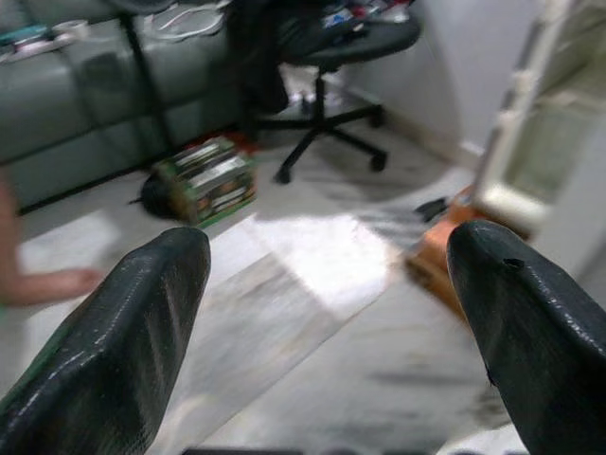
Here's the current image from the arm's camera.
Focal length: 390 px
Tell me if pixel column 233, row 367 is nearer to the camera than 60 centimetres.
No.
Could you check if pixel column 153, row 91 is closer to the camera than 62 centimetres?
No.
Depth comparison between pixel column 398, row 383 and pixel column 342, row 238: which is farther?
Given pixel column 398, row 383 and pixel column 342, row 238, the farther one from the lens is pixel column 342, row 238.
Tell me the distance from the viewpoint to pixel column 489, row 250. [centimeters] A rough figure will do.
From the viewpoint of this photo, pixel column 489, row 250 is 8 centimetres away.
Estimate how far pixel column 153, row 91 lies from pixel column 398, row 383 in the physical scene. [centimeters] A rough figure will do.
The distance from pixel column 398, row 383 to pixel column 153, row 91 is 93 centimetres.
